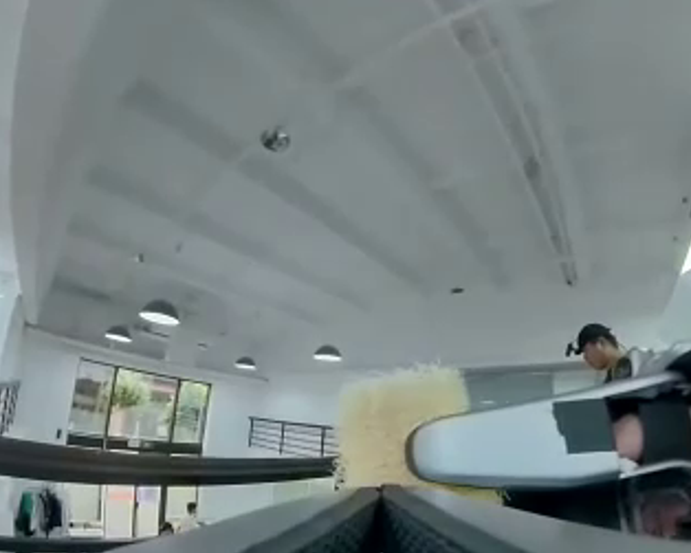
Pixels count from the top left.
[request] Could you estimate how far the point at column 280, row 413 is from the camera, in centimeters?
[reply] 630
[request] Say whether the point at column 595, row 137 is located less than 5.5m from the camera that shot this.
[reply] Yes.
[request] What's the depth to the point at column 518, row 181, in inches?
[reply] 124
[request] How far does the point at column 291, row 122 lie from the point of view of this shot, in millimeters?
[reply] 2954
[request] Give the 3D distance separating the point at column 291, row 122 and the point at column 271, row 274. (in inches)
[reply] 107
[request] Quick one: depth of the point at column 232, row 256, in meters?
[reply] 4.84
